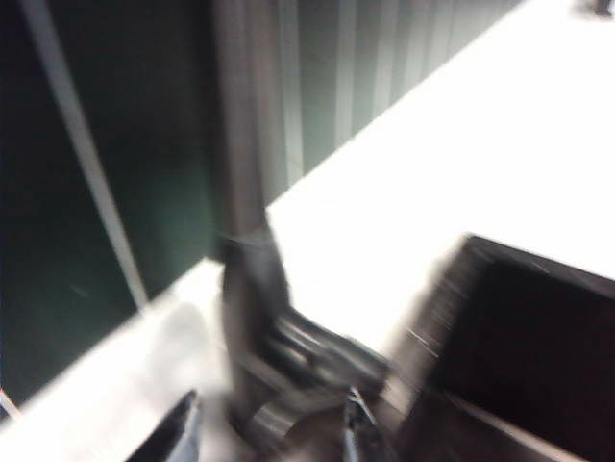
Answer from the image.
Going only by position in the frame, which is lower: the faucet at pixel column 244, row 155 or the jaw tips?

The jaw tips.

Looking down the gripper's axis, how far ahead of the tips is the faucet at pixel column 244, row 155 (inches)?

3.4 in.

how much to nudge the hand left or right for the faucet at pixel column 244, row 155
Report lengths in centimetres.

Left: 1.7 cm.

